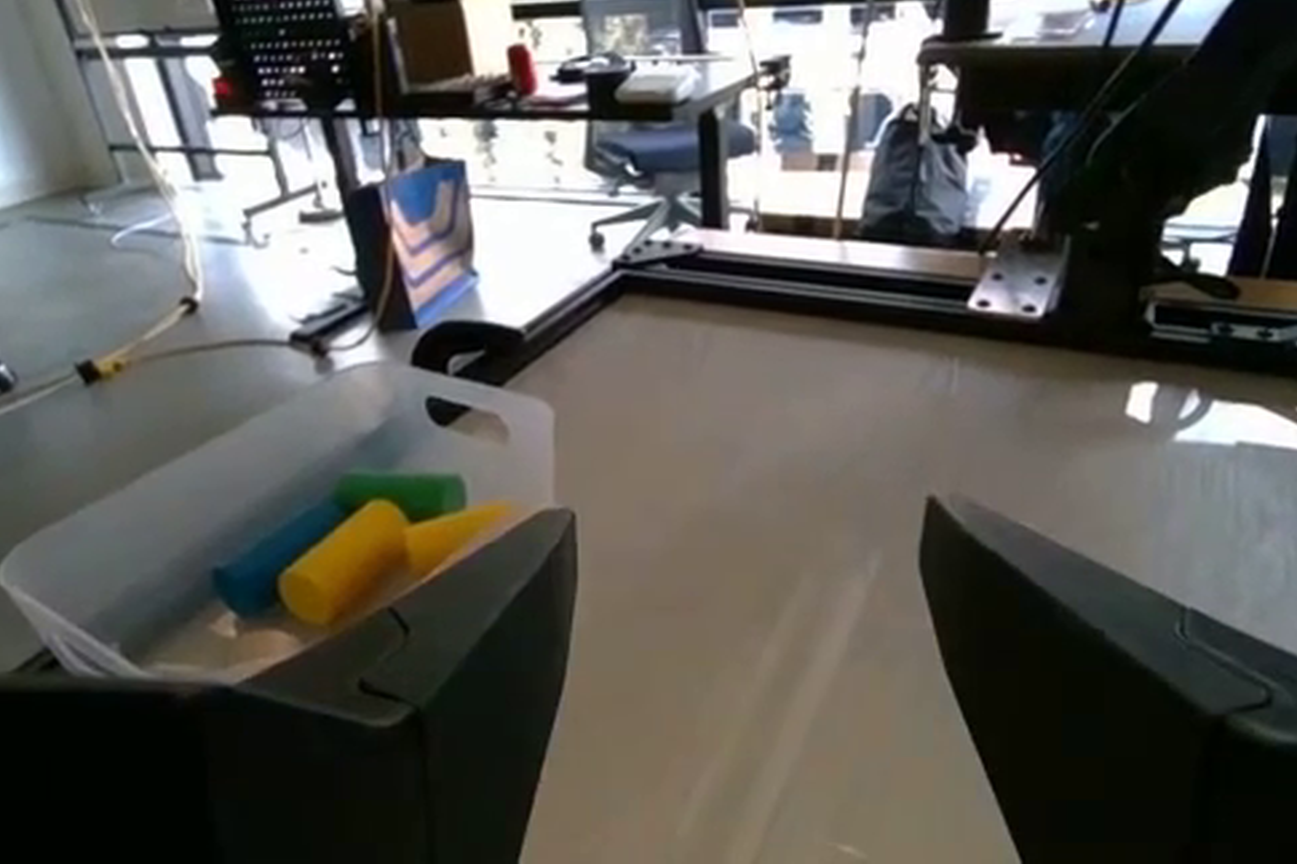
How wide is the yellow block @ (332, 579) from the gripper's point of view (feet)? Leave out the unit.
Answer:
0.1
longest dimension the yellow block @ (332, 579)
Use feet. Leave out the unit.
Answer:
0.2
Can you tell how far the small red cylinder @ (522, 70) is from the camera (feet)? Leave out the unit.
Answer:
7.2
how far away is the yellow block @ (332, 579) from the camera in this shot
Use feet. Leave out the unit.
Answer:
1.2
